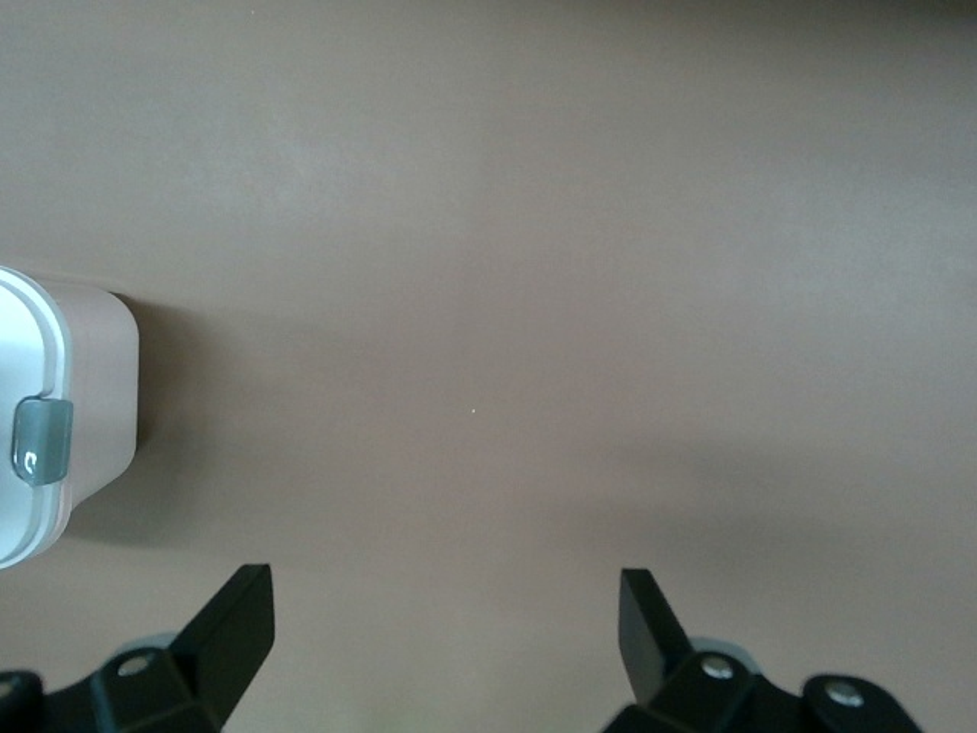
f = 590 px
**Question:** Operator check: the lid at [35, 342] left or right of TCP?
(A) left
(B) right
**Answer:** A

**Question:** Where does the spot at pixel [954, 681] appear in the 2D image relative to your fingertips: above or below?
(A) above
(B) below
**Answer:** B

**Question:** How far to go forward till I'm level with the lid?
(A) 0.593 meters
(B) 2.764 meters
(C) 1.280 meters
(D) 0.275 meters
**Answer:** D

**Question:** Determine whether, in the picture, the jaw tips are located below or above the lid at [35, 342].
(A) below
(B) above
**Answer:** A

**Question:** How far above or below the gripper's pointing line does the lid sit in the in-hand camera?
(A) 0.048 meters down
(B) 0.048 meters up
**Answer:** B

